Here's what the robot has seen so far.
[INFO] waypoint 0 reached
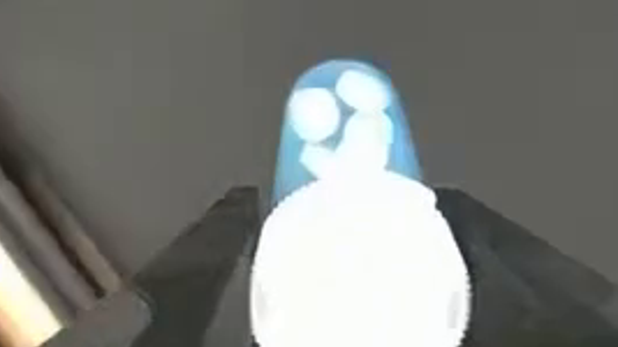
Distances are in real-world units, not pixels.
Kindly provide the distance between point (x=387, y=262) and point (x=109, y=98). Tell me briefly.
Roughly 24.2 cm in a straight line.

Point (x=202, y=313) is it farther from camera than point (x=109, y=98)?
No

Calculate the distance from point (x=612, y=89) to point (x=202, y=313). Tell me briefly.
Roughly 27.7 cm.

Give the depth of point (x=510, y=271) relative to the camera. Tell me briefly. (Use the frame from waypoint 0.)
It's roughly 7.6 cm from the lens.

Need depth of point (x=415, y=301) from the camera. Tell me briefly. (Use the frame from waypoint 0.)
It's about 8.7 cm away.

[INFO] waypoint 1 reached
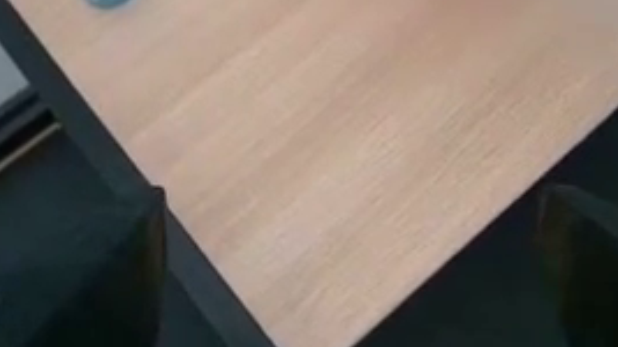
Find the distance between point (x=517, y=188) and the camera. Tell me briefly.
That's 25.8 cm.

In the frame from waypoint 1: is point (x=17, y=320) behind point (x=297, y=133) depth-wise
No

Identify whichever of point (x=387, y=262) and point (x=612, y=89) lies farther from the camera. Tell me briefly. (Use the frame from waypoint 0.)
It would be point (x=612, y=89).

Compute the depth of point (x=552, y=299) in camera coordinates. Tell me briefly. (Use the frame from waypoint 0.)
It's about 7.1 cm away.

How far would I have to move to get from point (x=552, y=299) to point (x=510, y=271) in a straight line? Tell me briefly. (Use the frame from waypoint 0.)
It comes to 0.6 cm.

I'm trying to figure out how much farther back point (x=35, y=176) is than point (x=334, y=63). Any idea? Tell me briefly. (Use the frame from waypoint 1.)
Depth difference is 14.5 cm.

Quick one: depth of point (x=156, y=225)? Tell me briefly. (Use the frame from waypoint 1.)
9.9 cm, roughly.

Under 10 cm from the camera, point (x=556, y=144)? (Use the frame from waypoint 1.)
No

